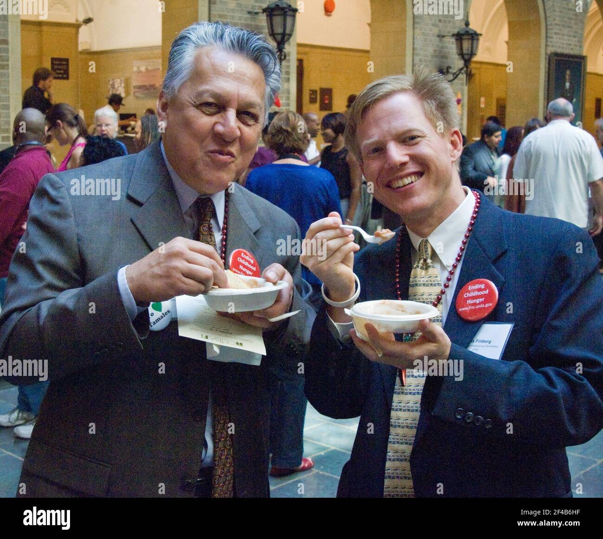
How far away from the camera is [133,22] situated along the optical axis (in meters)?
15.7

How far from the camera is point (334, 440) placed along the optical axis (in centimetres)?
468

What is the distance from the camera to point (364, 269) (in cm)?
204

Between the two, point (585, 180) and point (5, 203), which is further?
point (585, 180)

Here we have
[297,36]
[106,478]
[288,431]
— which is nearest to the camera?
[106,478]

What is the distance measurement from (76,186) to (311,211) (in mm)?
3078

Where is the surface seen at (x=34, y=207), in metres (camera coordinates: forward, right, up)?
(1.70, -0.64, 0.15)

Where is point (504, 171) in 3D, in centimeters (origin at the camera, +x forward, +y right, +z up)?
(877, 250, 121)

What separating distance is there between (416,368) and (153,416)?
24.8 inches

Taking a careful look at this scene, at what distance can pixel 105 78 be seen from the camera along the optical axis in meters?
16.4

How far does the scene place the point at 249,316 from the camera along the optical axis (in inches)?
66.2

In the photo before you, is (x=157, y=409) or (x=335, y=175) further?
(x=335, y=175)

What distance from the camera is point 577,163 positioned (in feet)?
21.8

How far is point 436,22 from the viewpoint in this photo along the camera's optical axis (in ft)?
45.0

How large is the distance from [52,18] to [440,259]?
1518 cm

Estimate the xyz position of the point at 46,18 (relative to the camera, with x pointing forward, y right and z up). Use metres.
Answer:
(14.82, -5.31, 5.22)

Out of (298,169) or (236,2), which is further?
(236,2)

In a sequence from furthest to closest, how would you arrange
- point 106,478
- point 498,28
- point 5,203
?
point 498,28
point 5,203
point 106,478

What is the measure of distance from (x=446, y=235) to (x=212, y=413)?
30.2 inches

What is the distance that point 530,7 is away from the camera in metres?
15.9

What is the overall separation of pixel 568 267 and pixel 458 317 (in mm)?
289

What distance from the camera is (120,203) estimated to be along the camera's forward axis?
5.75 ft

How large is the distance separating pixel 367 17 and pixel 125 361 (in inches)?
671
